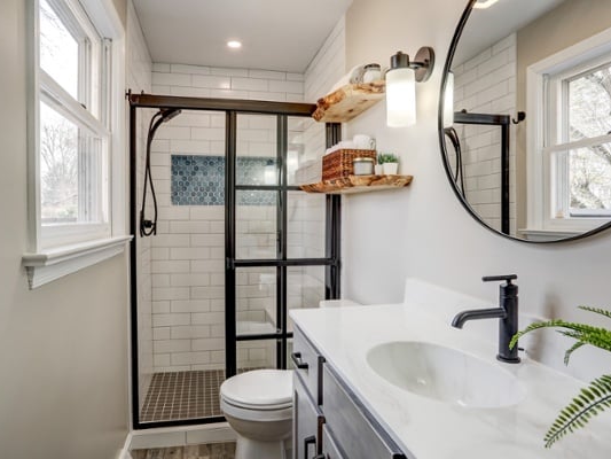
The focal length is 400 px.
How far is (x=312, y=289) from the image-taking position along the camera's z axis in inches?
102

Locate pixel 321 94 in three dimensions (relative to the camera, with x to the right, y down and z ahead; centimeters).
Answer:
(12, -100, 295)

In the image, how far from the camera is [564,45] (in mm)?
969

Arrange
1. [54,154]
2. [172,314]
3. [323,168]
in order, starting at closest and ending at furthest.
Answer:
[54,154]
[323,168]
[172,314]

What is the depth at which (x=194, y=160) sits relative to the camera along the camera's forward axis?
321 cm

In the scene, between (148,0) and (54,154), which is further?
(148,0)

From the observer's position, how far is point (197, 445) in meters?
2.36

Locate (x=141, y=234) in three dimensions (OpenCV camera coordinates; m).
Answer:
(-1.07, 0.03, 2.57)

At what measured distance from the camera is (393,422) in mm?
728

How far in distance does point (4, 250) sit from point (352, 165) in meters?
1.41

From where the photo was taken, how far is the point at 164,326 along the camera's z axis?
3.22 meters

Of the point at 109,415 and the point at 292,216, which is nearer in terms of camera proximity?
the point at 109,415

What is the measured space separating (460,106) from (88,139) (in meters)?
1.51

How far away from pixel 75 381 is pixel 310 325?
81cm

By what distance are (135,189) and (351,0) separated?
1.66 m

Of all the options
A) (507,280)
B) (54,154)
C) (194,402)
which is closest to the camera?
(507,280)

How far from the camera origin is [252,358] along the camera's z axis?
8.20ft

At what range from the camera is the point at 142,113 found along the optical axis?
2.70 metres

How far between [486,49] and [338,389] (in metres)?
1.08

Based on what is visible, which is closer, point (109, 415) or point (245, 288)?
point (109, 415)

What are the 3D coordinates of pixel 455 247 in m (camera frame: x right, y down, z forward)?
(0.52, 0.06, 1.39)

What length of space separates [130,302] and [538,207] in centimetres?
207

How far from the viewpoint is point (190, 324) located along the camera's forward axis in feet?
10.7
